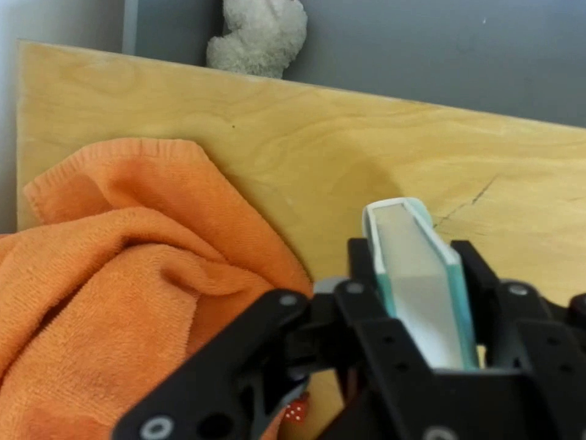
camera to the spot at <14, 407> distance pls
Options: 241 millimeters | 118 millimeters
241 millimeters
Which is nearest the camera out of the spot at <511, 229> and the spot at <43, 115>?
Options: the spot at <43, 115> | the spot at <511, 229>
the spot at <511, 229>
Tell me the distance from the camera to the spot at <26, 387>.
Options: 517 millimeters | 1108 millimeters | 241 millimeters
241 millimeters
